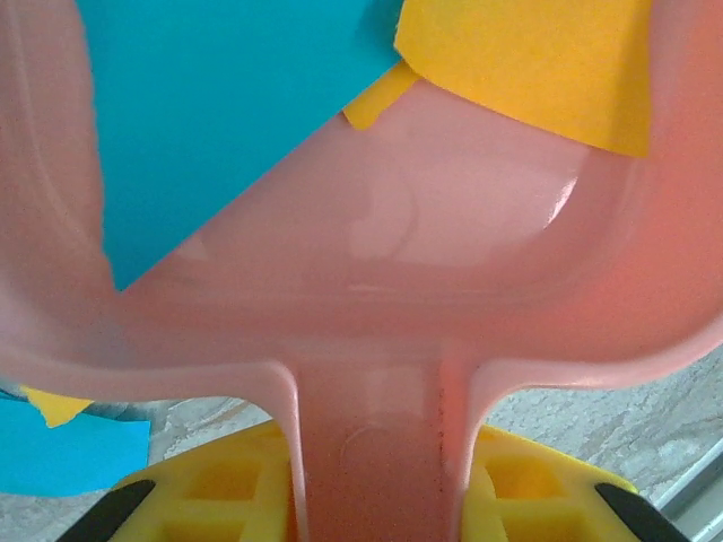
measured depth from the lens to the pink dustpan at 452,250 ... 95mm
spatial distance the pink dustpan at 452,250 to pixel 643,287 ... 36mm
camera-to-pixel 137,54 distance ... 81mm
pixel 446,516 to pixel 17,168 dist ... 93mm
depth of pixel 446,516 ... 65mm
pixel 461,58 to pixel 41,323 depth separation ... 23mm
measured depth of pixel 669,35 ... 86mm
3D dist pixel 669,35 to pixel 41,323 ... 122mm
